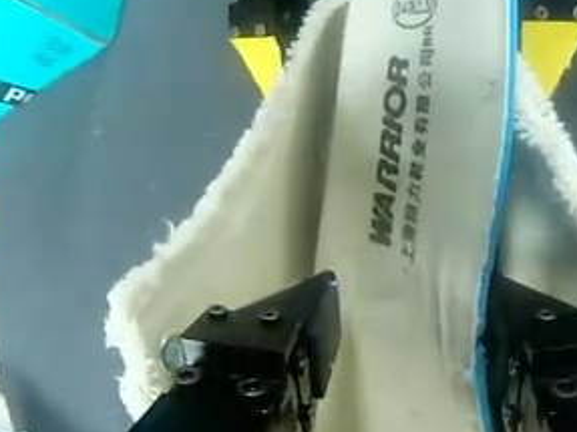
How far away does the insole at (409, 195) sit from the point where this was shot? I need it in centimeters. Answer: 10.2 cm
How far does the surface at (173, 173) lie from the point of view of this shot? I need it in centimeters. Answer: 21.6 cm
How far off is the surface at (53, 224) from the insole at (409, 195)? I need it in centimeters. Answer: 27.8 cm
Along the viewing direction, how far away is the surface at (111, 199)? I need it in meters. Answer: 0.245 m
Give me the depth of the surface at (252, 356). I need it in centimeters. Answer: 8.2 cm
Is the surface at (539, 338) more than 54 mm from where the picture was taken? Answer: Yes
